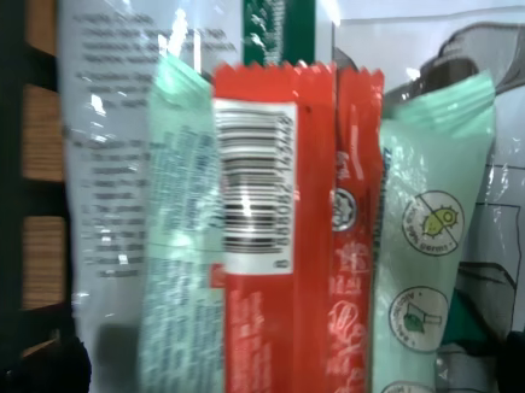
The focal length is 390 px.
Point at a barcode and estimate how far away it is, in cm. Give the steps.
Location: (254, 124)
Edges: (255, 103), (255, 274)
Size in pixels = 274 − 103 = 171 px
Physical size ≈ 3.2 cm
Distance from the camera = focal length × physical size ÷ size in pixels = 390 × 3.2 ÷ 171 = 7.3 cm
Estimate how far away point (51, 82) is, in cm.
11.1
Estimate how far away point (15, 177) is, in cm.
10.2
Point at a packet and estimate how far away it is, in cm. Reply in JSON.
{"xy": [436, 136], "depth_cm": 7.9}
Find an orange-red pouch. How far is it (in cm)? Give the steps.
Location: (273, 103)
Edges: (225, 249), (332, 249)
Size in pixels = 332 − 225 = 107 px
Physical size ≈ 2.0 cm
Distance from the camera = focal length × physical size ÷ size in pixels = 390 × 2.0 ÷ 107 = 7.3 cm
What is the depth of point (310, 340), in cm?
7.2
